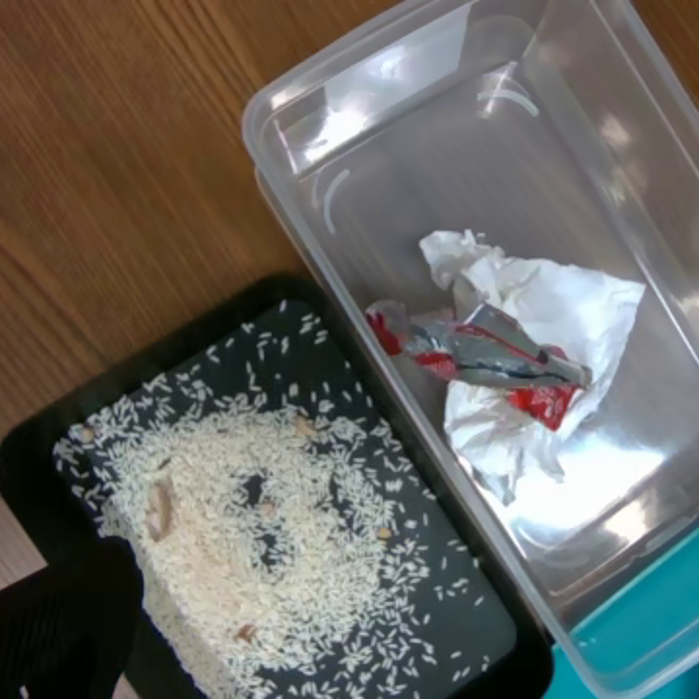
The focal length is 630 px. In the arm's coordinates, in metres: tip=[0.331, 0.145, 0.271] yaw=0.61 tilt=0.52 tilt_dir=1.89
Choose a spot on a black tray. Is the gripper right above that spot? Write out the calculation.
Black tray: at (57, 521)
Spot straight below the gripper: (366, 429)
Offset right in the image ≈ -0.166 m
Offset up in the image ≈ -0.050 m
Image right, in the arm's axes = (cos(yaw), sin(yaw)) = (cos(0.61), sin(0.61)) = (0.820, 0.573)
Image up, in the arm's axes = (-sin(yaw), cos(yaw)) = (-0.573, 0.820)
Move = offset right × image right + offset up × image up = -0.166 × (0.820, 0.573) + (-0.050) × (-0.573, 0.820) = (-0.107, -0.136) m
Goal = tip + move = (0.331, 0.145) + (-0.107, -0.136) = (0.224, 0.009) m
Length of the move = √((-0.107)² + (-0.136)²) = 0.173 m
Lined up (within 0.02 m)? 0.173 ≥ 0.02, so no
